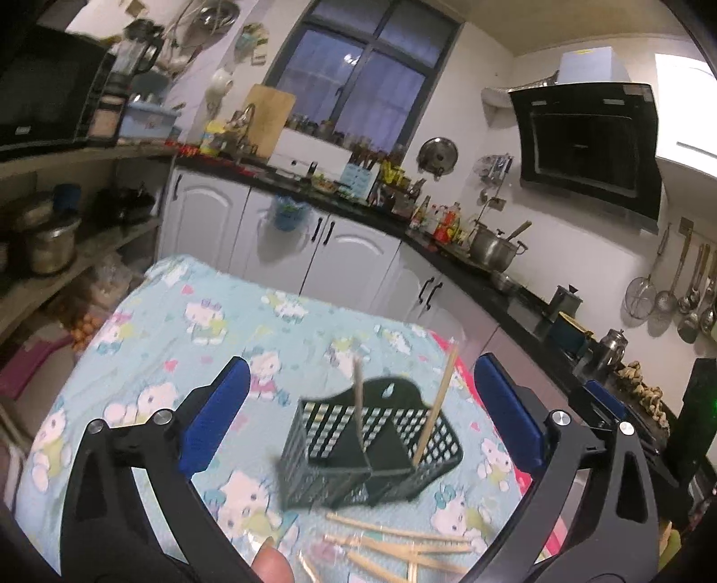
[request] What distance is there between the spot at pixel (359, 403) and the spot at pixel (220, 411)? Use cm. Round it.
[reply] 19 centimeters
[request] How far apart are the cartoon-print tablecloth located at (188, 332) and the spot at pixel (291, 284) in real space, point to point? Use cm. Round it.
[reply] 106 centimeters
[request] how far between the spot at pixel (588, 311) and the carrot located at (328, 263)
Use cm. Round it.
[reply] The camera can't see the carrot from here.
